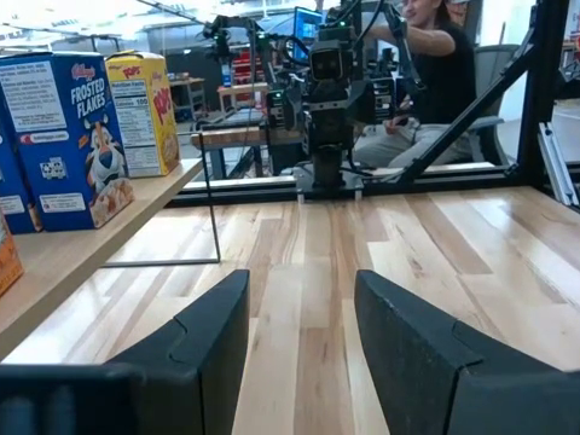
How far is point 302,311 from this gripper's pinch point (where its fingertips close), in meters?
0.319

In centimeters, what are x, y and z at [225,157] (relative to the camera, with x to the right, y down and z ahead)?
(-32.6, -29.9, 195.5)

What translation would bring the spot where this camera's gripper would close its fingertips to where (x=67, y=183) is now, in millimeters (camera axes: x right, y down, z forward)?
(-161, -44, 156)

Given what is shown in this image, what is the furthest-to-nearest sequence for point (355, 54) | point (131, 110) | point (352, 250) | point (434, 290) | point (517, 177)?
point (517, 177), point (355, 54), point (352, 250), point (434, 290), point (131, 110)

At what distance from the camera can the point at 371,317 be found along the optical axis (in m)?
0.094

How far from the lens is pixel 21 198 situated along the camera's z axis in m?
0.269

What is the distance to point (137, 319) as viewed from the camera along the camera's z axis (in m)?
0.428

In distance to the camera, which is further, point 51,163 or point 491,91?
point 491,91

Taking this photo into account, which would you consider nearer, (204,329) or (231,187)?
(204,329)

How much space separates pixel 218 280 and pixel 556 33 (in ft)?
2.135

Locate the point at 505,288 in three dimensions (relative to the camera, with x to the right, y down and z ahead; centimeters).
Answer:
(23.1, 7.6, 42.8)

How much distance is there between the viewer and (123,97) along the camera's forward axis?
1.255 feet

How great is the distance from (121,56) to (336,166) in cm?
44.4

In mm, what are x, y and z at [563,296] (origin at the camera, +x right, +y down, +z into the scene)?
(277, 80, 406)

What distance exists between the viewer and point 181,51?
4454 millimetres

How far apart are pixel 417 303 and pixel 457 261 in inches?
17.53

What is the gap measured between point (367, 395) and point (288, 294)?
167mm

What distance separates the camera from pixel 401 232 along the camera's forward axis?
1.920ft

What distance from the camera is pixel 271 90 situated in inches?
22.61

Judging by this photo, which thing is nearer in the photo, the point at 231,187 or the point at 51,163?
the point at 51,163

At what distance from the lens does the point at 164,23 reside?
4337 mm

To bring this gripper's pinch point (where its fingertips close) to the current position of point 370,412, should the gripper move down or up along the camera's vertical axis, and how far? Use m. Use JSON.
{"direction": "down", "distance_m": 0.125}

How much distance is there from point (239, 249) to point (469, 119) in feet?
1.501

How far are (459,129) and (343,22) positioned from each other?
280 millimetres

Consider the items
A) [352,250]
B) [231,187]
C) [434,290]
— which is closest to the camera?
[434,290]

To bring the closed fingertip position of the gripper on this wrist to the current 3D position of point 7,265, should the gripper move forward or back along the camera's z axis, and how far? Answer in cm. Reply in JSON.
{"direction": "forward", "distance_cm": 9.4}

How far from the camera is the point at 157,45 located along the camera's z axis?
14.369 feet
